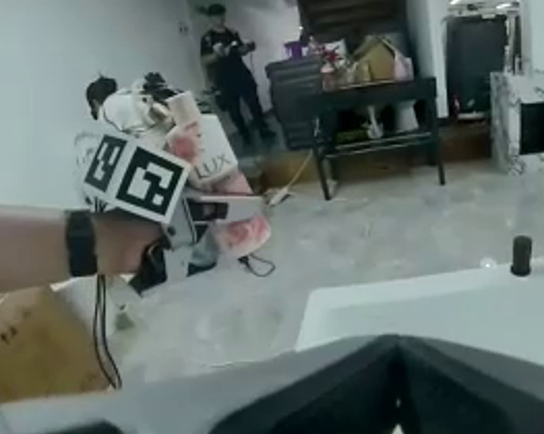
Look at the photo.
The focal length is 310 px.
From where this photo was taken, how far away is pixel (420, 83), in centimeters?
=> Looks like 182.0 cm.
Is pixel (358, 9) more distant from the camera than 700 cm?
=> No.
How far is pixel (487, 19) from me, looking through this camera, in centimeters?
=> The camera is 191.9 cm from pixel (487, 19).
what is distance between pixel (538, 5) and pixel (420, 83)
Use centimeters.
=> The distance is about 134.9 cm.
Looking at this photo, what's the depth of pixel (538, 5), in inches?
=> 59.9 in or so.
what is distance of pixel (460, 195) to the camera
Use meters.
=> Roughly 1.942 m from the viewpoint.
